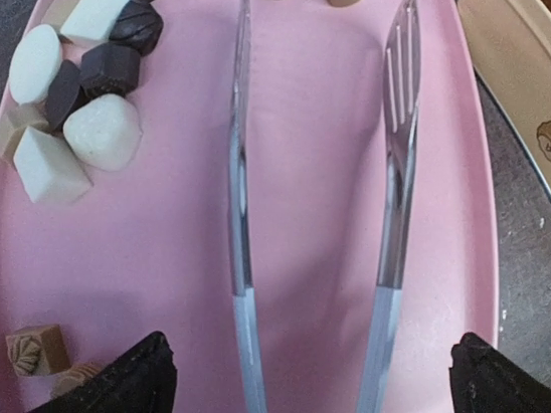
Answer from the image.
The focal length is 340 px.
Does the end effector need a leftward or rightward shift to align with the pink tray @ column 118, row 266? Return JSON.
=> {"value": "left"}
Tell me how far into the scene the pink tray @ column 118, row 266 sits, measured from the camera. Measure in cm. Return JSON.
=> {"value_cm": 11.6}
